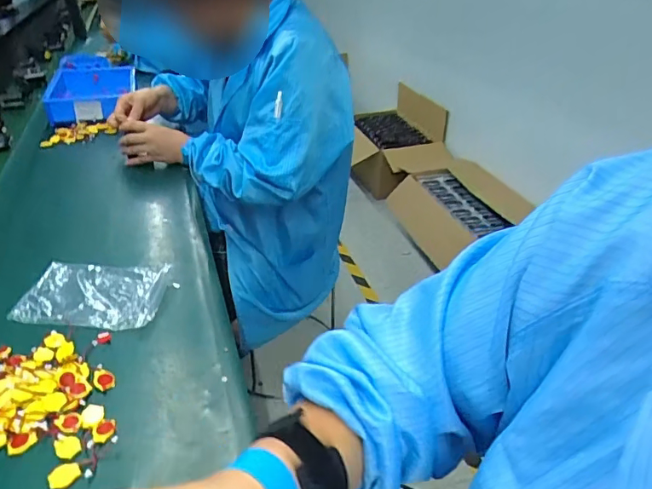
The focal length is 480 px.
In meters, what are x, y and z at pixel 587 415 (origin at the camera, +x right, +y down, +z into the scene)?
(0.125, 0.082, 0.240)

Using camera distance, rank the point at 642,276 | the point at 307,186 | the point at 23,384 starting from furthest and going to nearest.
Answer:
the point at 307,186 → the point at 23,384 → the point at 642,276

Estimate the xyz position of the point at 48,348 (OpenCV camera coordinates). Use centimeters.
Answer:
(-31.6, 11.8, 53.4)

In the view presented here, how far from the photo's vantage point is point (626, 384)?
233 millimetres

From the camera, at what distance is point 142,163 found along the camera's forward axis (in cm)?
99.2

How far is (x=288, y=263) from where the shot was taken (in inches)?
43.13

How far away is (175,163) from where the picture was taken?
3.213 feet

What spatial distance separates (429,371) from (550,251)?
4.52 inches

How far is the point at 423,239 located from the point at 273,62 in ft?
4.073

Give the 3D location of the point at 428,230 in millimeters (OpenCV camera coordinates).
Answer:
(400, -56, 1936)

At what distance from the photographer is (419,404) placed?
32.7cm

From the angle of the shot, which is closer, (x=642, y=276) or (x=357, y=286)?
(x=642, y=276)

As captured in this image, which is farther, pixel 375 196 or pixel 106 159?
pixel 375 196

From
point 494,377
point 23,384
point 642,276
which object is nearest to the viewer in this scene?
point 642,276

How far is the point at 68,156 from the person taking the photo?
1027 mm

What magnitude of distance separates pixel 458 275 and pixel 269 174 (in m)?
0.583

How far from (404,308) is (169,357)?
0.961 ft

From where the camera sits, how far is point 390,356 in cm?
35.3

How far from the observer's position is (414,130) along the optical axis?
261.1 centimetres

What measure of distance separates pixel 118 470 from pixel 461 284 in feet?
1.096

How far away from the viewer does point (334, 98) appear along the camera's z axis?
0.860 metres

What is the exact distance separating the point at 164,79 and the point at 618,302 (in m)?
1.086

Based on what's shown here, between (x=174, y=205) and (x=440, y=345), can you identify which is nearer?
(x=440, y=345)
